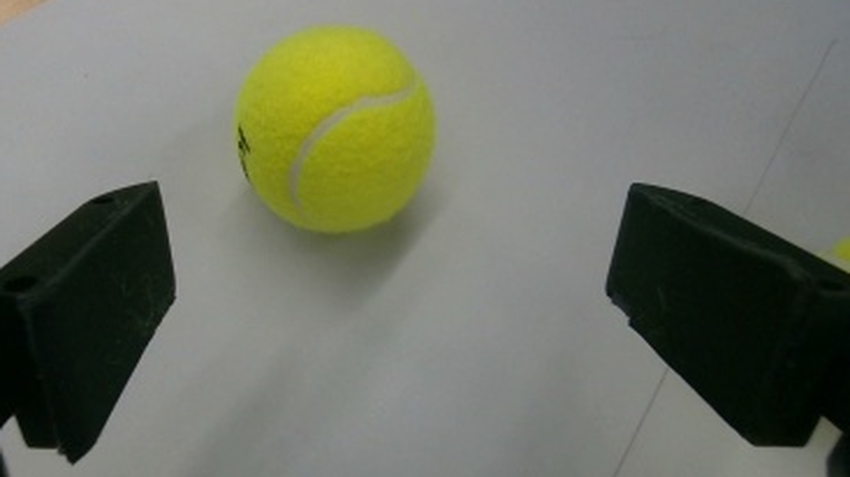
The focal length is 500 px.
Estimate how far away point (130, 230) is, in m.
0.08
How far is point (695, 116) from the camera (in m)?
0.24
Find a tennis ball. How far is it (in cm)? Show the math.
Location: (332, 135)
Edge pixels: (334, 26), (334, 232)
Size in pixels = 232 − 26 = 206 px
Physical size ≈ 6.1 cm
Depth = focal length × physical size / size in pixels = 500 × 6.1 / 206 = 14.8 cm
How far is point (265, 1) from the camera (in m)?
0.24
